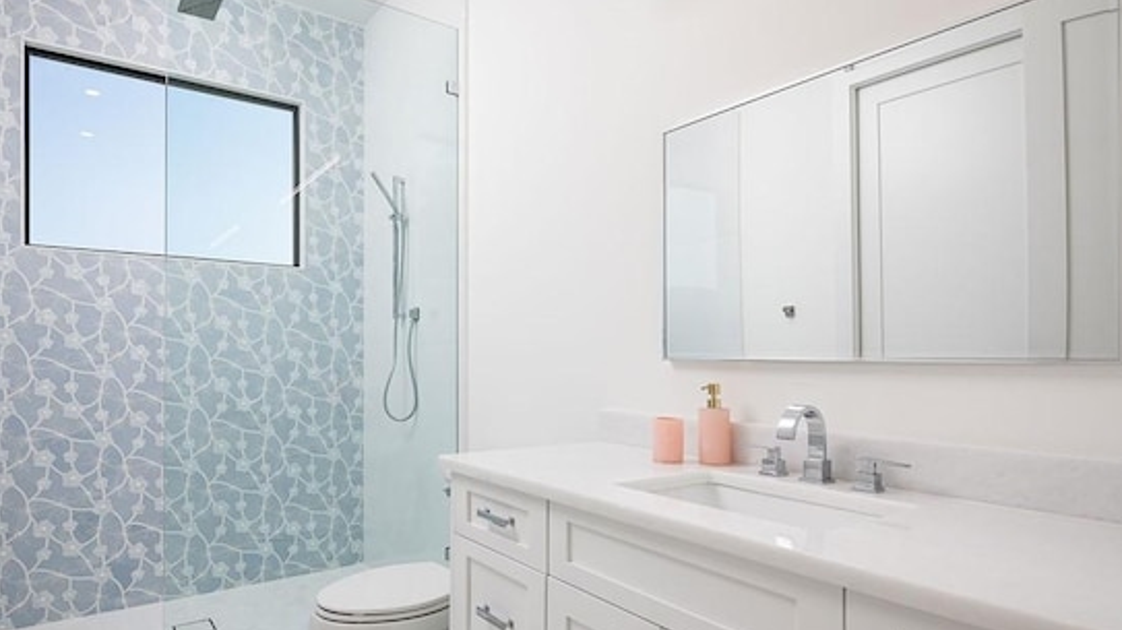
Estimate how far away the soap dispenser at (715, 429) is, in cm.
147.3
